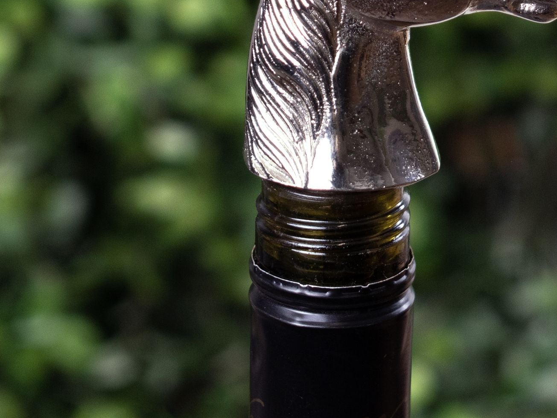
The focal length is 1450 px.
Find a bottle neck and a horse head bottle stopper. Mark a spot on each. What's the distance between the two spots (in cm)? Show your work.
Bottle neck: pixel (332, 235), depth ~ 26.8 cm
Horse head bottle stopper: pixel (373, 0), depth ~ 26.3 cm
Difference across the image ~ 4.4 cm
Depth difference = 26.8 - 26.3 = 0.5 cm
Distance = sqrt(difference across the image**2 + depth difference**2) = sqrt(4.4**2 + 0.5**2) = 4.4 cm
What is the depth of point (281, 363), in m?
0.270
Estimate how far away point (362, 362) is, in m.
0.268
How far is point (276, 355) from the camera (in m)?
0.270
